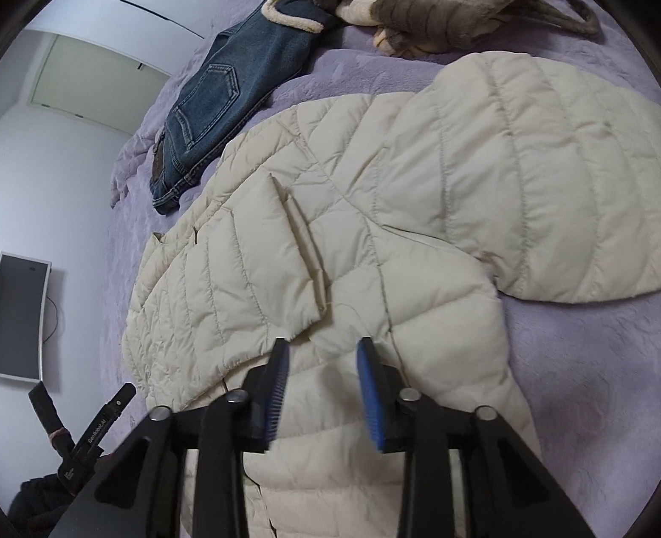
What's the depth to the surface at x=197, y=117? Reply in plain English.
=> Relative to the camera, the surface at x=197, y=117 sits at a depth of 12.9 inches.
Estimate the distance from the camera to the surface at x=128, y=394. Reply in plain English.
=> The surface at x=128, y=394 appears at a camera distance of 8.4 inches.
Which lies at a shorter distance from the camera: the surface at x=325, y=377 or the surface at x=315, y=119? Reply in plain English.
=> The nearer to the camera, of the surface at x=325, y=377 and the surface at x=315, y=119, is the surface at x=325, y=377.
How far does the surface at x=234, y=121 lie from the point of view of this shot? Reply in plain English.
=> The surface at x=234, y=121 is at a depth of 11.6 inches.
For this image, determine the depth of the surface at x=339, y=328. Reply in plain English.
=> The camera's distance to the surface at x=339, y=328 comes out to 5.4 inches.
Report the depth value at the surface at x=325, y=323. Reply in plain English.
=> The camera is separated from the surface at x=325, y=323 by 5.6 inches.
